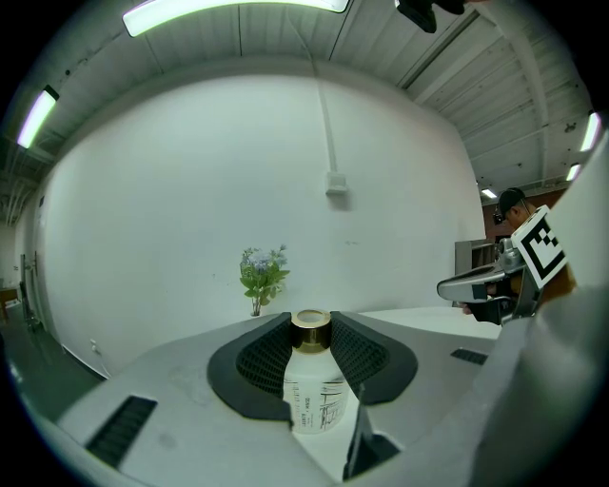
Operator: How do the surface at (189, 334) and the surface at (344, 136) compare, which is closer to the camera?
Robot: The surface at (189, 334).
Operator: Please compute the straight-line distance between the surface at (189, 334) and the surface at (312, 332). A rough figure will do.
Robot: 27 in.
Operator: Between the surface at (224, 229) and the surface at (312, 332), which is at greater depth?
Robot: The surface at (224, 229).
Operator: What's the distance to the surface at (191, 247) from the camera position? A rough figure will do.
Robot: 19 in.
Operator: Report the depth value at the surface at (262, 299). A rough figure will do.
Robot: 16 in.
